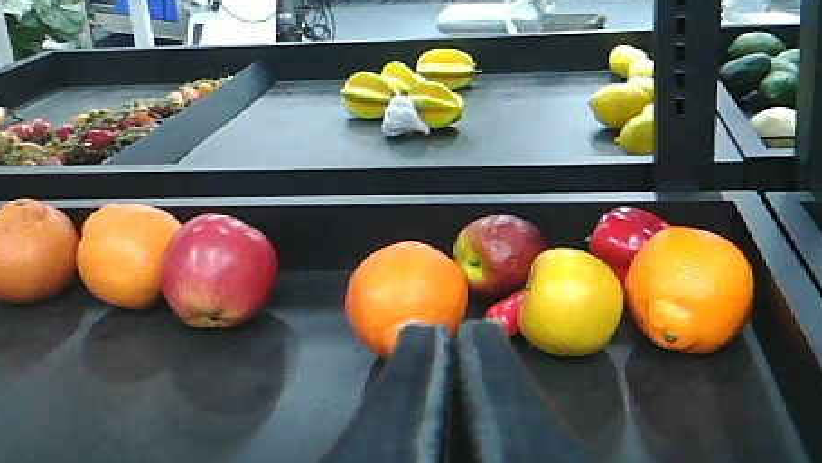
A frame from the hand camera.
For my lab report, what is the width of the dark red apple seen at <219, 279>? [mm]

About 92 millimetres.

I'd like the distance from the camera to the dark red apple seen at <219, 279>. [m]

About 0.729 metres.

